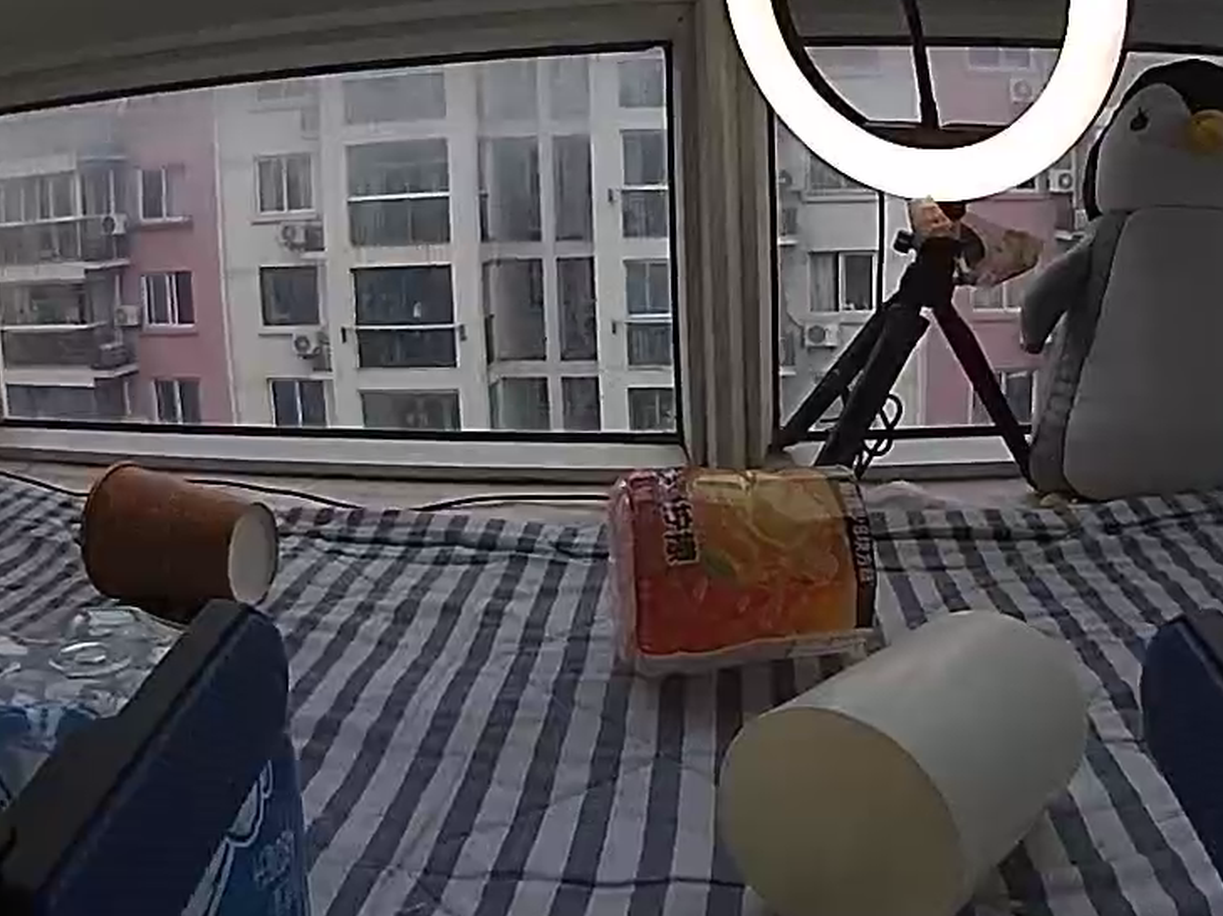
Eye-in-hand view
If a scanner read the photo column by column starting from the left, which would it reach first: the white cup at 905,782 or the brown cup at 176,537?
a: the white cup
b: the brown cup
b
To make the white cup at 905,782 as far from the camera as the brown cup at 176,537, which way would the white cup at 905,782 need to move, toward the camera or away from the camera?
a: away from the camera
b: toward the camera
a
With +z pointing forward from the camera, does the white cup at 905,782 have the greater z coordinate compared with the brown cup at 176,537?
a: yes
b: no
b
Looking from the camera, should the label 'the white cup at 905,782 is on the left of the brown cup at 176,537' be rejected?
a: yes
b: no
a
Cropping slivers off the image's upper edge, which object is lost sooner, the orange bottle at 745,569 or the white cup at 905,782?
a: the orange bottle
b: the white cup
a
